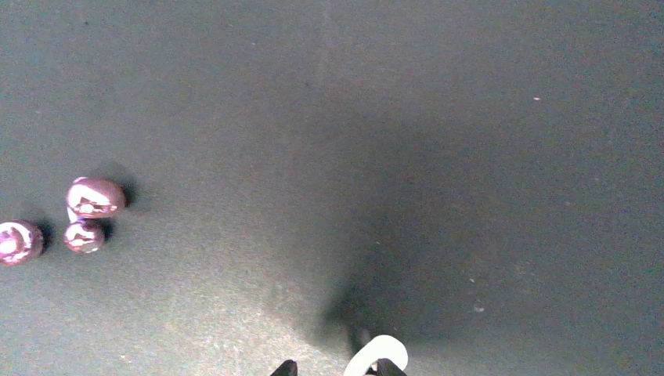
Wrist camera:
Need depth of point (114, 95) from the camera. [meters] 0.135 meters
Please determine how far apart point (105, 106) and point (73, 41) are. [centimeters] 3.1 centimeters
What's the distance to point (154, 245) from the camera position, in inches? 5.2 inches
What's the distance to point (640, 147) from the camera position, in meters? 0.108 meters
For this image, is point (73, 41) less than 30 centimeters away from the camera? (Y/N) Y
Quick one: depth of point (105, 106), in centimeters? 13.6 centimeters
